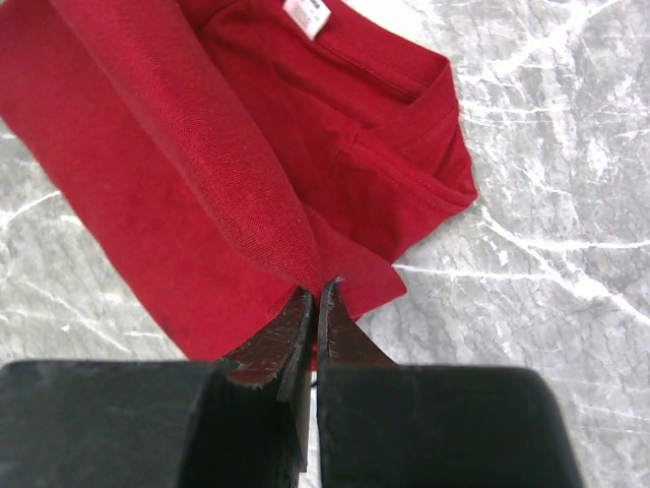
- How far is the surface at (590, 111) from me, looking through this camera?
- 221 millimeters
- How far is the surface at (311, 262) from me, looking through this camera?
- 133 millimeters
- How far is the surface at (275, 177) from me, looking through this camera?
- 137 millimeters
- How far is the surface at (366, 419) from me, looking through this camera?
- 31 millimeters
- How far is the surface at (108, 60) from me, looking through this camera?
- 140 millimeters
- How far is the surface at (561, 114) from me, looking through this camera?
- 223 millimeters
